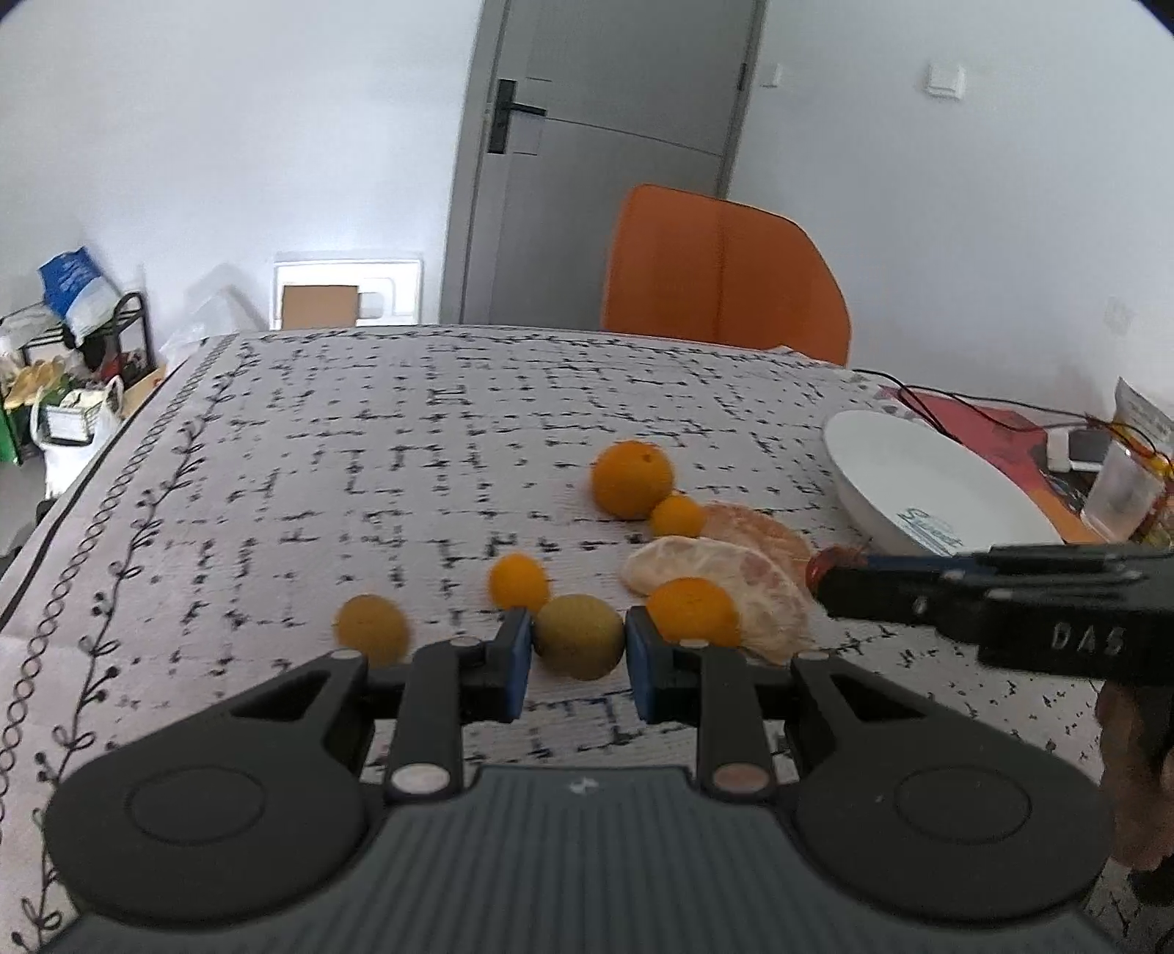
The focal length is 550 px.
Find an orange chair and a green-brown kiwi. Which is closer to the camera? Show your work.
Orange chair: at (723, 276), depth ≈ 82.2 cm
Green-brown kiwi: at (578, 635), depth ≈ 14.2 cm
Depths: 14.2 < 82.2
Closer: green-brown kiwi
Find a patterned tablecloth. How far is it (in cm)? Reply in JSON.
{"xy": [367, 470], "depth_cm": 26.9}
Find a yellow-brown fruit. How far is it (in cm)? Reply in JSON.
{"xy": [371, 624], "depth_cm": 17.3}
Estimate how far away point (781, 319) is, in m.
0.86
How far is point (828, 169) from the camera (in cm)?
115.1
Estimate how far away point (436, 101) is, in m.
1.23
